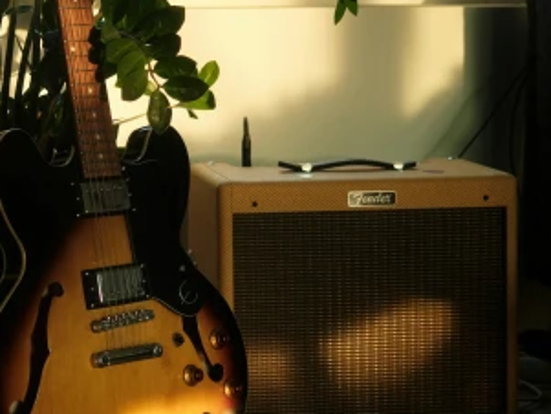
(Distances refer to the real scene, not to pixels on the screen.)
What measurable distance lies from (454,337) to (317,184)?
31 cm

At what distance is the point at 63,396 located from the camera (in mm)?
1256

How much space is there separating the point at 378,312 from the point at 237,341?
0.42 metres

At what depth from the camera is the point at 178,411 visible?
1338 millimetres

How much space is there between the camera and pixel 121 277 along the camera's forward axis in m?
1.31

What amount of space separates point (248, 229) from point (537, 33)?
0.79 m

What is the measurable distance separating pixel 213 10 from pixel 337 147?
1.12 ft

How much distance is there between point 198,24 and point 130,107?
188 millimetres

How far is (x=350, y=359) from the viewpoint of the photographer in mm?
1791

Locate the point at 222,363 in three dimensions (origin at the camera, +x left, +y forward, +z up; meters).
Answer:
(0.06, 1.40, -0.17)

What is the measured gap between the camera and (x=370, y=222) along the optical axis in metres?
1.78

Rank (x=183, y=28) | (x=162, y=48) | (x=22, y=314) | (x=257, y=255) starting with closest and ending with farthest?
(x=22, y=314) → (x=162, y=48) → (x=257, y=255) → (x=183, y=28)

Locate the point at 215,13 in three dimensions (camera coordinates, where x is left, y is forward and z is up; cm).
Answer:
(11, 219, 34)

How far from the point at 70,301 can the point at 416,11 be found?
122cm

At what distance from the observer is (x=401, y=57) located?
231 cm

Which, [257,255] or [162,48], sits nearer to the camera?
[162,48]

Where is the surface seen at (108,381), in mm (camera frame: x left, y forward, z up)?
(171, 1285, -180)

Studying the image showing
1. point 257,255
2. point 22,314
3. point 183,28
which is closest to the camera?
point 22,314

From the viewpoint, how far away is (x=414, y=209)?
1799 millimetres

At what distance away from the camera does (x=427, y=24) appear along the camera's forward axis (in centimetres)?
232

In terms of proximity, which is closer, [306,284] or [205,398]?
[205,398]

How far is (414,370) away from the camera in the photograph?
6.00 feet

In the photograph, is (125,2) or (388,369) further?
(388,369)
